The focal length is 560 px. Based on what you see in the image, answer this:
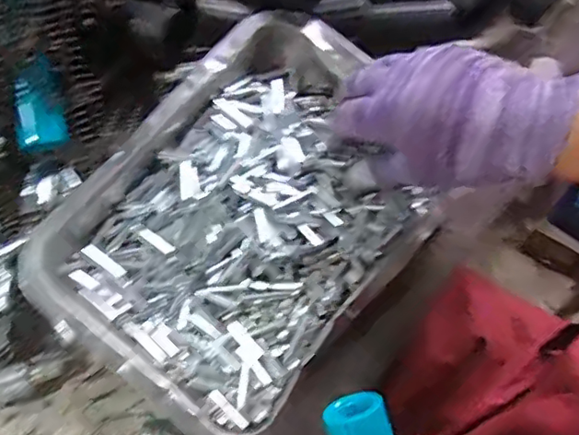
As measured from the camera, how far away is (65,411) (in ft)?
1.06

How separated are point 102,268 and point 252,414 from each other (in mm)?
125

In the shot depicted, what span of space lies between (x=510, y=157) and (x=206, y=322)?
19.1 centimetres

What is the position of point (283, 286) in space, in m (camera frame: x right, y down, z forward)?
(-0.004, 0.042, 0.341)

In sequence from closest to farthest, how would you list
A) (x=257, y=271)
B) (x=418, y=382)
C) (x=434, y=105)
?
(x=434, y=105)
(x=257, y=271)
(x=418, y=382)

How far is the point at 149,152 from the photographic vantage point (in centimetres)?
35.3

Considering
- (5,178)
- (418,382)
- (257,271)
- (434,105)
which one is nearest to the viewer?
(434,105)

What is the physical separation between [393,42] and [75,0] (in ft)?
0.71

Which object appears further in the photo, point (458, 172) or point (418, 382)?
point (418, 382)

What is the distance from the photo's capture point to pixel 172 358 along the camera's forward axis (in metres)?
0.32

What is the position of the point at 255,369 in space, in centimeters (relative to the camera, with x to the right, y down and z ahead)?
(-2.0, 8.9, 32.0)

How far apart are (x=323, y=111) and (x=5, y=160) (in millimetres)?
223

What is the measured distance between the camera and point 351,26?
0.41 metres

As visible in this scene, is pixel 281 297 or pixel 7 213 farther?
pixel 7 213

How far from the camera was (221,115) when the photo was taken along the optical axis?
0.38 metres

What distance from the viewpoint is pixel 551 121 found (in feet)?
0.98

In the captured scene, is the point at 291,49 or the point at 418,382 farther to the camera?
the point at 418,382

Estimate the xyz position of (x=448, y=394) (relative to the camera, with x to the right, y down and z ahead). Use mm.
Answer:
(133, 149, 468)

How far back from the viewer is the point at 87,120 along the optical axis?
0.38 meters

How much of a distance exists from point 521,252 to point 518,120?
77.3 centimetres

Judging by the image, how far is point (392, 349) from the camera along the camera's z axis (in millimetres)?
479

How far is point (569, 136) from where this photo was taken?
0.30m

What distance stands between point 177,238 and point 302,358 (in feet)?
0.35
